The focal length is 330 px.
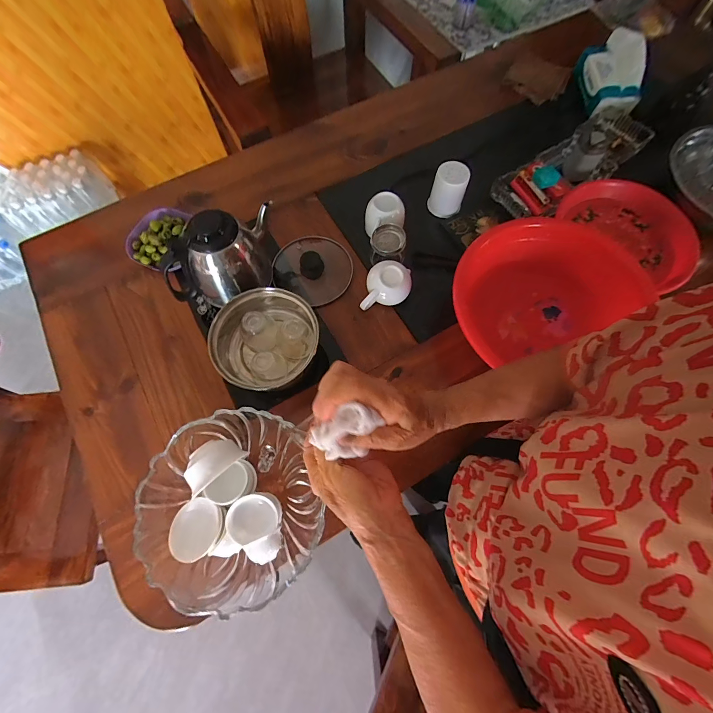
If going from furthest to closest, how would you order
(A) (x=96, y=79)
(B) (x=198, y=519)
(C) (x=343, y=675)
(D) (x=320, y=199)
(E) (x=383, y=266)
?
(A) (x=96, y=79) → (C) (x=343, y=675) → (D) (x=320, y=199) → (E) (x=383, y=266) → (B) (x=198, y=519)

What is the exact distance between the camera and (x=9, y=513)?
31.40 inches

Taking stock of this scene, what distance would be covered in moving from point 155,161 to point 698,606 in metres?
1.842

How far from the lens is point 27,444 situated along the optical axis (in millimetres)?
850

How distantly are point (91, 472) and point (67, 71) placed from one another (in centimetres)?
135.0

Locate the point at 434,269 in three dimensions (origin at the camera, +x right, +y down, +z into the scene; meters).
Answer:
(0.147, -0.165, 0.625)

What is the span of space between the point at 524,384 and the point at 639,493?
0.494 ft

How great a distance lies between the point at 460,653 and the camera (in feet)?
0.838

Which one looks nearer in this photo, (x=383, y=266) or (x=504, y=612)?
(x=504, y=612)

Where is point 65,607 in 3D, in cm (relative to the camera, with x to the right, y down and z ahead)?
(-93.0, 80.1, 105.5)

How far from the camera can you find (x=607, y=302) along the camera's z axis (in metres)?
0.582

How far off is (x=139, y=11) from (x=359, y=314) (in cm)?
128.3

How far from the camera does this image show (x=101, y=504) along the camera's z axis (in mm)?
509

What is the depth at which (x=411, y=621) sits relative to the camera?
0.861 ft

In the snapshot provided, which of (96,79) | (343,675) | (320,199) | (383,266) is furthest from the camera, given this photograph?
(96,79)

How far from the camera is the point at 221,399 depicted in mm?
545

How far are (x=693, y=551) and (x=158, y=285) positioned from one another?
2.397ft

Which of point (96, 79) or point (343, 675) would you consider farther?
point (96, 79)

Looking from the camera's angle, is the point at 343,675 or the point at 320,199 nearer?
the point at 320,199

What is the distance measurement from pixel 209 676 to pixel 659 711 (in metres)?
1.304

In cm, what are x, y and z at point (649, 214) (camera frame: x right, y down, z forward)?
(58.1, -28.2, 65.6)

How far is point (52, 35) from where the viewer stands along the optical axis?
1007 mm

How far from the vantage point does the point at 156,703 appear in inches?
39.15
